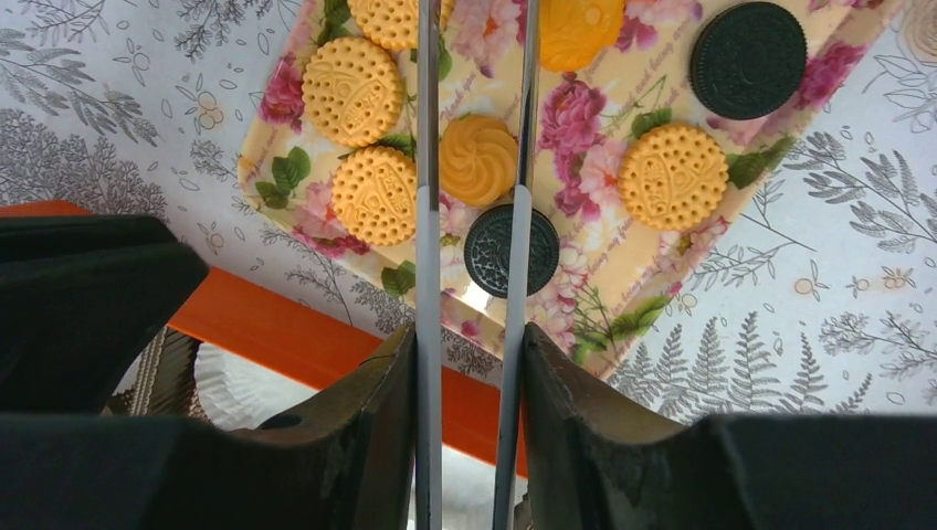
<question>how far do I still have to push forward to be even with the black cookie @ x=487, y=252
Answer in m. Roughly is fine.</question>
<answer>0.07</answer>
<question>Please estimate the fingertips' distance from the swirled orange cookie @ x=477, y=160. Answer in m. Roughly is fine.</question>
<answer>0.10</answer>
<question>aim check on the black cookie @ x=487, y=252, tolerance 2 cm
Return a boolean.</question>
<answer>False</answer>
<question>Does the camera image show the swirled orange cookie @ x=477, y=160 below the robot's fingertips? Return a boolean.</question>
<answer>False</answer>
